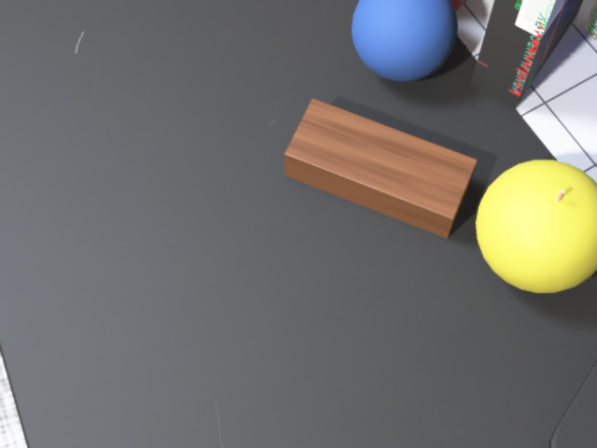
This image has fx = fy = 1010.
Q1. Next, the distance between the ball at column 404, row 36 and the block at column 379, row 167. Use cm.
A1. Roughly 8.1 centimeters in a straight line.

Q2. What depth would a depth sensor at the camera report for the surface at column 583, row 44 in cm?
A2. Somewhere near 66.9 centimeters.

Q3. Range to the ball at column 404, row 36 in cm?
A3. I'd estimate 60.5 centimeters.

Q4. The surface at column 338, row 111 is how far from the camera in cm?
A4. Maybe 61.6 centimeters.

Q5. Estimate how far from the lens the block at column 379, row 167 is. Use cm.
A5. Estimated at 60.0 centimeters.

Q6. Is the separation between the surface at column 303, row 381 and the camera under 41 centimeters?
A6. nope

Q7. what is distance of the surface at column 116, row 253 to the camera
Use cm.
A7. Approximately 60.9 centimeters.

